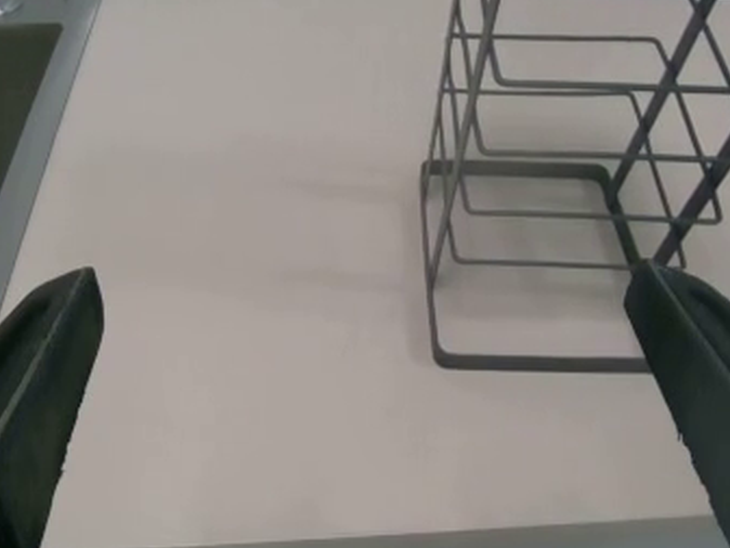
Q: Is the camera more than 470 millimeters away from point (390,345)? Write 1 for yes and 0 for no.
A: 0
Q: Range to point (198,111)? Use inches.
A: About 18.1 inches.
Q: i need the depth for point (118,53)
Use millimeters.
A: About 510 millimeters.
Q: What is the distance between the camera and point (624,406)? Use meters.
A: About 0.317 meters.
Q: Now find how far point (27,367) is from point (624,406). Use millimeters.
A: About 280 millimeters.
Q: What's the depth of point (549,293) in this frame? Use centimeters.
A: About 35.9 centimeters.
